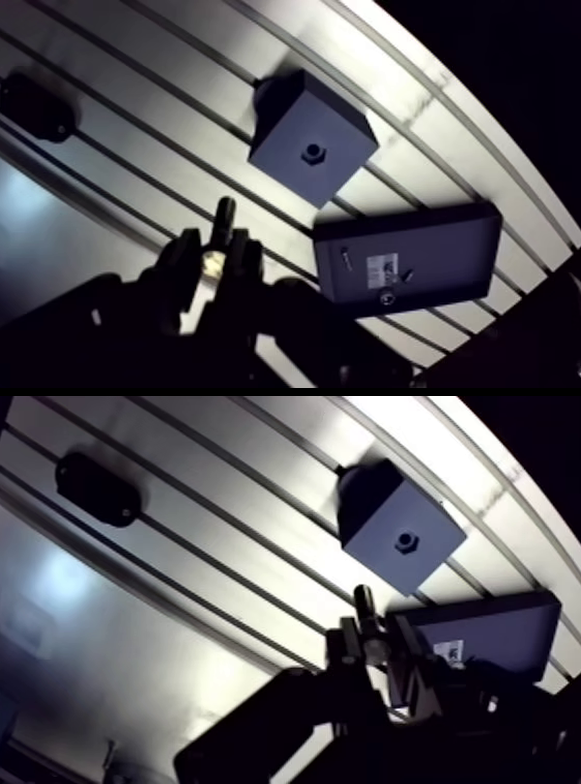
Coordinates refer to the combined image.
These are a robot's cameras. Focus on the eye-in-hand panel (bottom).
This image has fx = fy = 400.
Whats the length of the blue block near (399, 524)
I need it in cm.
11.4 centimeters
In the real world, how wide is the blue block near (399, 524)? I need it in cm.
7.6 centimeters
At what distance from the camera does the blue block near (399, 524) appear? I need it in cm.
29.7 centimeters
